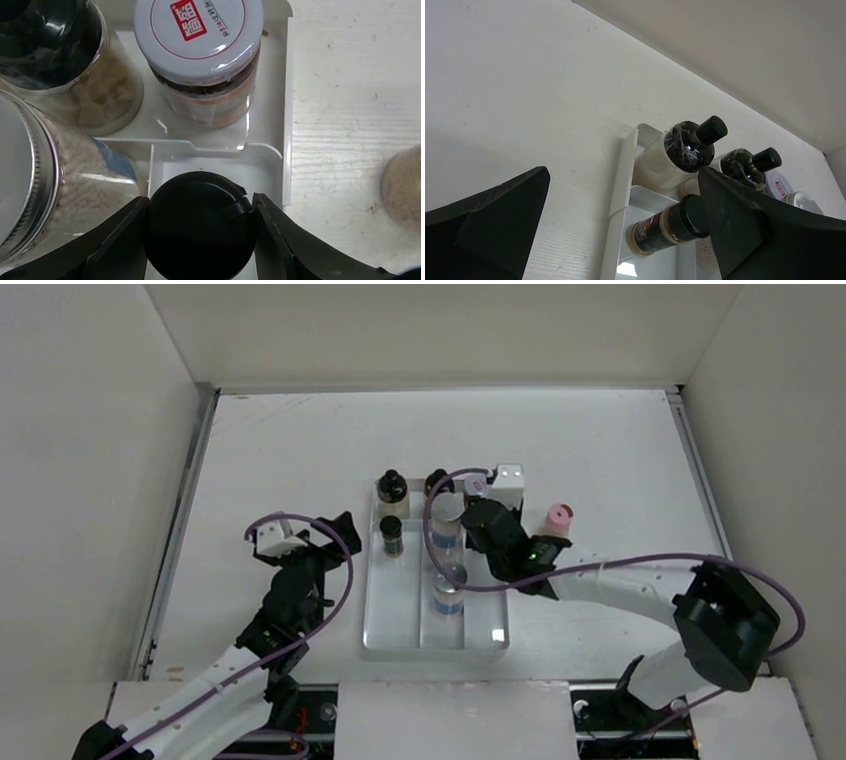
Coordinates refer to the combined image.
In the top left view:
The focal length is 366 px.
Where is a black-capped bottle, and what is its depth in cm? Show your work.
Location: (200, 241)
Edge pixels: (145, 216), (255, 244)
Size in the image = sqrt((255 - 145)^2 + (244 - 216)^2) = 114 px
True size ≈ 3.9 cm
Depth = focal length * true size / size in the image = 366 * 3.9 / 114 = 12.5 cm
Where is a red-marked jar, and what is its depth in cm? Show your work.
Location: (198, 19)
Edge pixels: (135, 33), (259, 49)
Size in the image = sqrt((259 - 135)^2 + (49 - 33)^2) = 125 px
True size ≈ 5.9 cm
Depth = focal length * true size / size in the image = 366 * 5.9 / 125 = 17.3 cm
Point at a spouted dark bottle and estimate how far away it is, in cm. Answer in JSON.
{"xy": [18, 10], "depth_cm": 14.6}
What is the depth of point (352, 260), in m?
0.082
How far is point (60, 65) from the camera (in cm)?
16.5
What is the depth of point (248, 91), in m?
0.217
